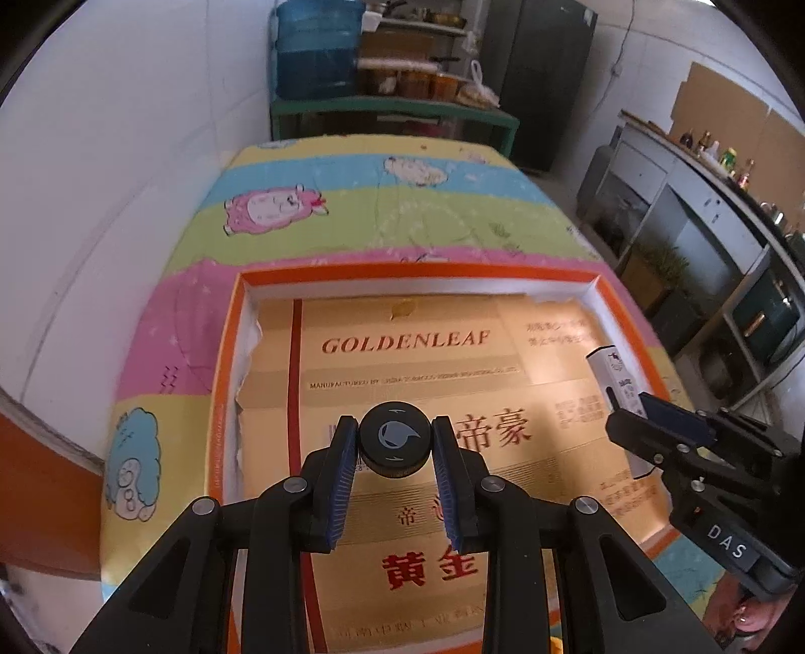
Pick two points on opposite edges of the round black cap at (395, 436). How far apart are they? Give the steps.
True size ≈ 3.1 cm
Edge pixels: (395, 401), (395, 477)
Size in the image = 477 - 401 = 76 px
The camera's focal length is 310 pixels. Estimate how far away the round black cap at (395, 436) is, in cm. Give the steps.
Depth = focal length × true size / size in the image = 310 × 3.1 / 76 = 12.6 cm
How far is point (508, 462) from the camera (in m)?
0.162
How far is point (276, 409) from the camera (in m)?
0.165
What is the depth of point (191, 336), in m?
0.188
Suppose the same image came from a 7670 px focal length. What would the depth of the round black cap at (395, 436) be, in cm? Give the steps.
Depth = focal length × true size / size in the image = 7670 × 3.1 / 76 = 312.9 cm
